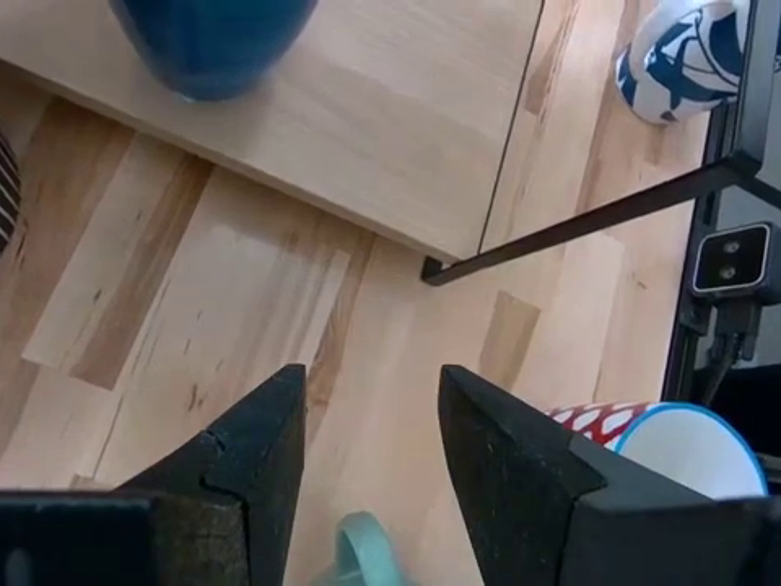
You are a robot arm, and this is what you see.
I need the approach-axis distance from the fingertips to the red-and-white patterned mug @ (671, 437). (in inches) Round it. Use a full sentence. The remaining forward travel before the fingers are even with the red-and-white patterned mug @ (671, 437) is 4 in.
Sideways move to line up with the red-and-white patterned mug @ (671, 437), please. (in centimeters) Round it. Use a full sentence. The lateral shift required before the jaws line up with the red-and-white patterned mug @ (671, 437) is 13 cm right.
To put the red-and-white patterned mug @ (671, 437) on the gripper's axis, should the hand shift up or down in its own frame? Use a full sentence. In the end effector's frame, pointing straight at the red-and-white patterned mug @ (671, 437) requires the gripper to move down.
